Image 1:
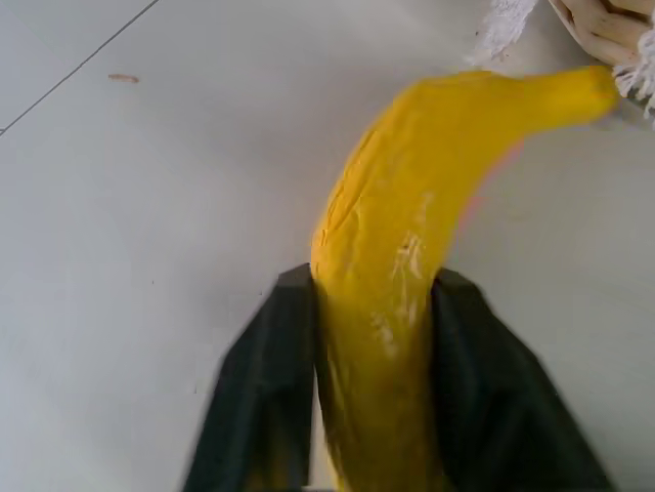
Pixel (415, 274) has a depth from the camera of 7 cm.
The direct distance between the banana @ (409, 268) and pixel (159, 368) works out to 8 cm.
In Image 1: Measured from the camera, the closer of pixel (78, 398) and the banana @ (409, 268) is the banana @ (409, 268).
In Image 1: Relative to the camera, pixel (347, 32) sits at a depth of 13 cm.
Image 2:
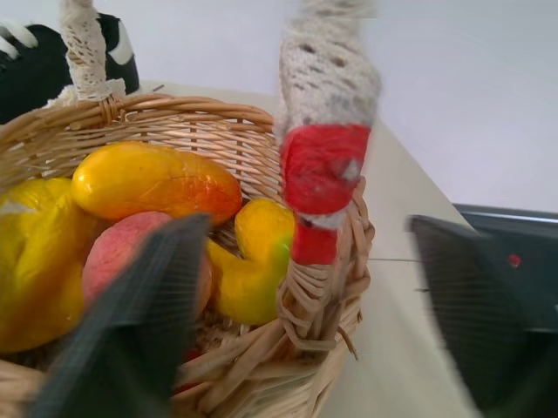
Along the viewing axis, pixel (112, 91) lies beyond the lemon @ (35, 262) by 6 cm.
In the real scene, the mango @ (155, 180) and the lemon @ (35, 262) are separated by 7 cm, point to point.
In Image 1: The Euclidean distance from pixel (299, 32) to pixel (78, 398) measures 13 cm.
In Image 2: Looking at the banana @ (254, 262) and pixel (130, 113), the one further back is pixel (130, 113).
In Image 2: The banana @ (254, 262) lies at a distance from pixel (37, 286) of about 10 cm.
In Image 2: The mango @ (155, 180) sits 19 cm from the camera.
